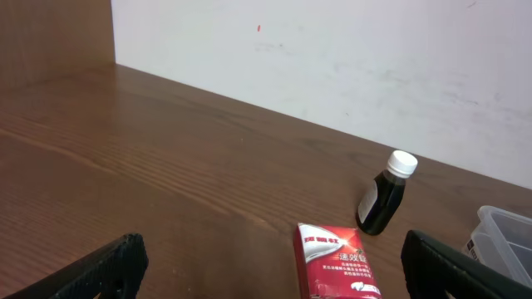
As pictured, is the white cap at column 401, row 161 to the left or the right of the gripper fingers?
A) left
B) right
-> B
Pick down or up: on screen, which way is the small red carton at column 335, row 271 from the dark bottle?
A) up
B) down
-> B
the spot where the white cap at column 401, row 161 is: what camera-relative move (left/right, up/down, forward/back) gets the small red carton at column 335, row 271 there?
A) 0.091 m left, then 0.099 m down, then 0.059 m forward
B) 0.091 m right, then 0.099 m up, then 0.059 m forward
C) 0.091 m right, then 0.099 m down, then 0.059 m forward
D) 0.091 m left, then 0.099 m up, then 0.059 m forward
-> B
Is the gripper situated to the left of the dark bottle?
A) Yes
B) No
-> A
